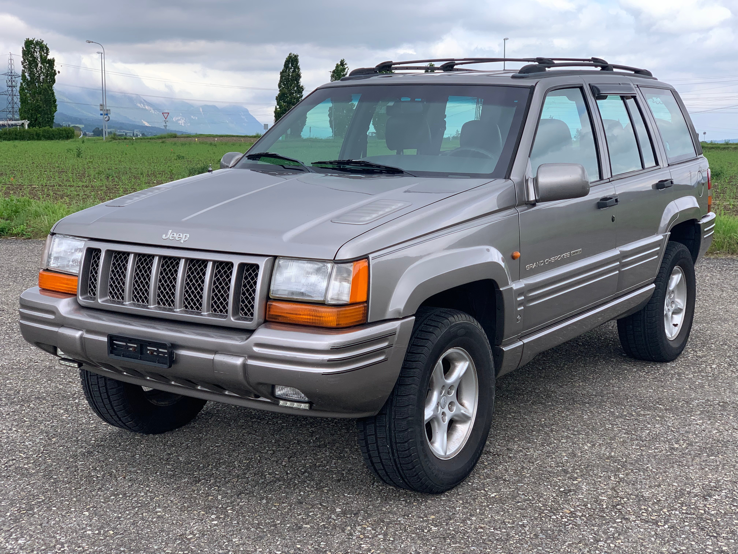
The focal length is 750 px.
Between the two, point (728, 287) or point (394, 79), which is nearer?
point (394, 79)

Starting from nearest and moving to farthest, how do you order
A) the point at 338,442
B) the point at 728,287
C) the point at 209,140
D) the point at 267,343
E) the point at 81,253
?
1. the point at 267,343
2. the point at 81,253
3. the point at 338,442
4. the point at 728,287
5. the point at 209,140

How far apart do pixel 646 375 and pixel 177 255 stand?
345cm

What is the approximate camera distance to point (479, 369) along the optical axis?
11.2ft

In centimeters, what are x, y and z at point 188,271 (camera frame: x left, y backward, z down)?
(72, -300, -2)

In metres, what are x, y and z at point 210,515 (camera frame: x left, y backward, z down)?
(0.66, -3.12, 0.99)

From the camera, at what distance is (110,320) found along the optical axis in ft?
10.2

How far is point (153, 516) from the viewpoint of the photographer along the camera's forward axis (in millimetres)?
3104

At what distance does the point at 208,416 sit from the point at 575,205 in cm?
234

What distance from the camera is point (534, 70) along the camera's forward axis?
4227 millimetres

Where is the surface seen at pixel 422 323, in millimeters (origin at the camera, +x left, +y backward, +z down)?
(-220, -3100, 193)

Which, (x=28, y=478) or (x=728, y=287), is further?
(x=728, y=287)

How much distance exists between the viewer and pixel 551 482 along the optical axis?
343cm

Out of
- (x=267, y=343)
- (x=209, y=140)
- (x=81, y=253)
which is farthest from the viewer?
(x=209, y=140)

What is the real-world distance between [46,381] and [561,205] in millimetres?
3384

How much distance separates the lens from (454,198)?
3.32 metres

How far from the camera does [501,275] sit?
3.44m

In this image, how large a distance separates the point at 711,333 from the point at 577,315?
257cm

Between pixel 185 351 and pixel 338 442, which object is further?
pixel 338 442

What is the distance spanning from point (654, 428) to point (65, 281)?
10.2 feet

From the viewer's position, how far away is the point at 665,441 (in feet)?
12.8

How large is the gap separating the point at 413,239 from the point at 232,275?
2.38ft

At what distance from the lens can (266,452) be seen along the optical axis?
375 centimetres
